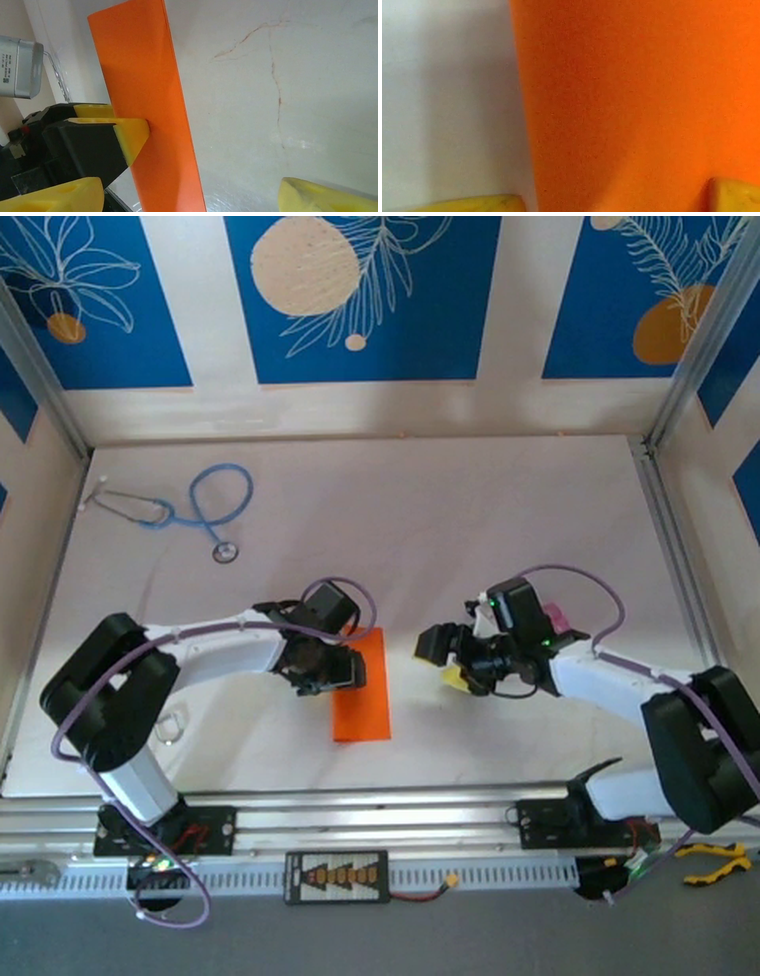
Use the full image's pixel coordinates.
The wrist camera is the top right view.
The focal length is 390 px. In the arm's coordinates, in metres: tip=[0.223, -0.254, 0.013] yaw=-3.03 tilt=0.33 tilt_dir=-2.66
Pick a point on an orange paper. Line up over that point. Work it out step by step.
Orange paper: at (696, 16)
Spot straight below the gripper: (604, 199)
Error right in the image ≈ 0.016 m
Error up in the image ≈ 0.045 m
Image right, in the arm's axes = (cos(yaw), sin(yaw)) = (cos(-3.03), sin(-3.03)) = (-0.994, -0.111)
Image up, in the arm's axes = (-sin(yaw), cos(yaw)) = (0.111, -0.994)
Move = error right × image right + error up × image up = 0.016 × (-0.994, -0.111) + 0.045 × (0.111, -0.994) = (-0.011, -0.047) m
Target = tip + move = (0.223, -0.254) + (-0.011, -0.047) = (0.212, -0.301) m
Distance to move = √((-0.011)² + (-0.047)²) = 0.048 m
Lined up before moving (within 0.02 m)? 0.048 ≥ 0.02, so no
